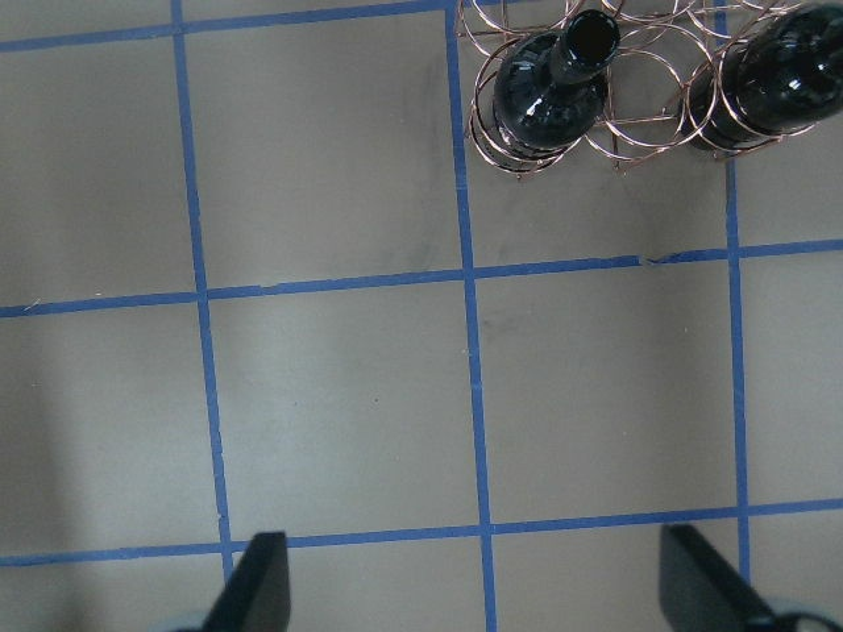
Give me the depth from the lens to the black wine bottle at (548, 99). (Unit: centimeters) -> 36.0 cm
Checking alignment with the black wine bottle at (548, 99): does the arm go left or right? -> right
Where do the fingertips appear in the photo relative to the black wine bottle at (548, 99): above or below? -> below
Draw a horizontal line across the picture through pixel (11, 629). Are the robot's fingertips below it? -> no
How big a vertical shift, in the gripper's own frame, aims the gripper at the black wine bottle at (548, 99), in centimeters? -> up 16.8 cm
